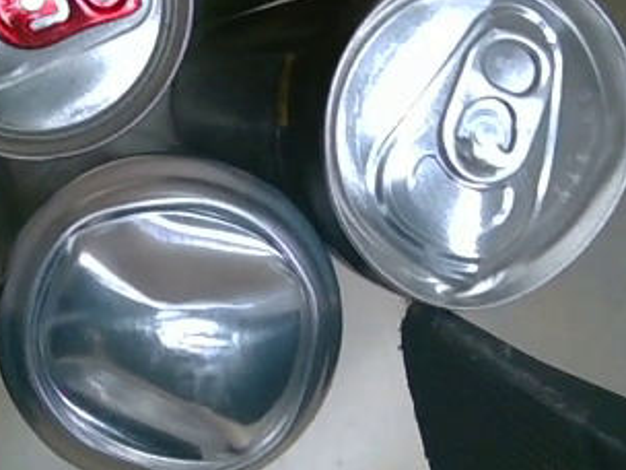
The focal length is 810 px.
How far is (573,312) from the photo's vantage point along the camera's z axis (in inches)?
9.06

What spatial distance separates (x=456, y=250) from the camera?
5.28 inches

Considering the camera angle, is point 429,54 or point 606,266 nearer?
point 429,54

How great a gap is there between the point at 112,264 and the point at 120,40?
0.037 metres

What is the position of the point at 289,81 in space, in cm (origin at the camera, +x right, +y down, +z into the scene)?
(-0.4, -2.6, 13.5)

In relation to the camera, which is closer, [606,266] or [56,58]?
[56,58]

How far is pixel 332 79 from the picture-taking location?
0.122 m

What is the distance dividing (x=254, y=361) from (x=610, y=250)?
0.377ft

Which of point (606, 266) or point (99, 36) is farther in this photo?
point (606, 266)

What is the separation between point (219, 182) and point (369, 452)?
20.3 centimetres

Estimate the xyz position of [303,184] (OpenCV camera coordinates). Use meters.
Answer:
(-0.002, -0.008, 0.131)

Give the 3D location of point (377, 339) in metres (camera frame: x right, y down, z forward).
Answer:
(0.022, 0.037, 0.295)

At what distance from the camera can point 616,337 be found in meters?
0.219

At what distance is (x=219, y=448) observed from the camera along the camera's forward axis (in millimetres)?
127

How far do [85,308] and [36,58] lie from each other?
0.041 metres

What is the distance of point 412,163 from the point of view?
0.129m

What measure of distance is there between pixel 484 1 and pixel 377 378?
0.191m

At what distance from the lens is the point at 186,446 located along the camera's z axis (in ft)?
0.411

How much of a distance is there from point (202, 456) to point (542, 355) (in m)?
0.150

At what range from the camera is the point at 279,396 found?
0.421 ft

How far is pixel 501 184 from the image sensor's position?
0.134 m
